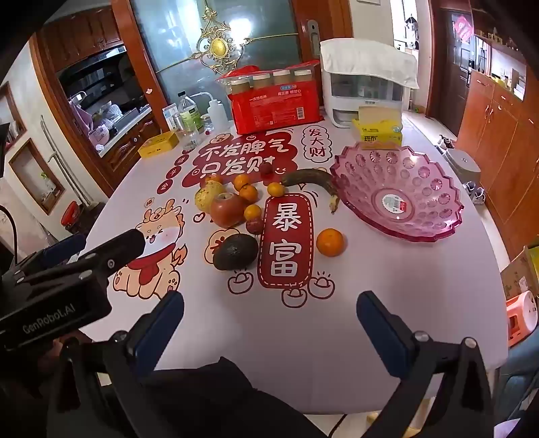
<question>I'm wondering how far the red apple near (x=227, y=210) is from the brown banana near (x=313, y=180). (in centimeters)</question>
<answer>The Euclidean distance from the brown banana near (x=313, y=180) to the red apple near (x=227, y=210) measures 19.4 cm.</answer>
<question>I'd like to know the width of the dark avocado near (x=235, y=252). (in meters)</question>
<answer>To grasp the dark avocado near (x=235, y=252), the gripper must open about 0.075 m.</answer>
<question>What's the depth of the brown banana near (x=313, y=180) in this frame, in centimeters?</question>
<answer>In camera coordinates, the brown banana near (x=313, y=180) has a depth of 42.9 cm.</answer>
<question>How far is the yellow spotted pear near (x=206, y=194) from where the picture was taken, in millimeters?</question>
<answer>The range from the camera to the yellow spotted pear near (x=206, y=194) is 402 mm.</answer>
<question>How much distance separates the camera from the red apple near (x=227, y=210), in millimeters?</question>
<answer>Seen from the camera, the red apple near (x=227, y=210) lies at a depth of 374 mm.</answer>
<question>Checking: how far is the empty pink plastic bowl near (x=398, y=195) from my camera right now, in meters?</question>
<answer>The empty pink plastic bowl near (x=398, y=195) is at a depth of 0.375 m.</answer>
